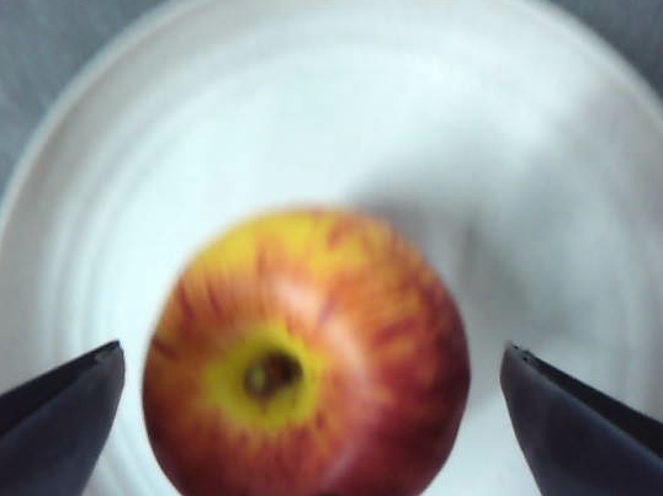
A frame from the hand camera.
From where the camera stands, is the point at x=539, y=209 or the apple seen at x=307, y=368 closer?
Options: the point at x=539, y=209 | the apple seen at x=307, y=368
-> the apple seen at x=307, y=368
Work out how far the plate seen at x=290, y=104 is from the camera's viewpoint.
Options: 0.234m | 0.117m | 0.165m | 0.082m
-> 0.165m
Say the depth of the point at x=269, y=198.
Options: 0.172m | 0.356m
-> 0.172m
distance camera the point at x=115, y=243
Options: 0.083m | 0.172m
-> 0.172m
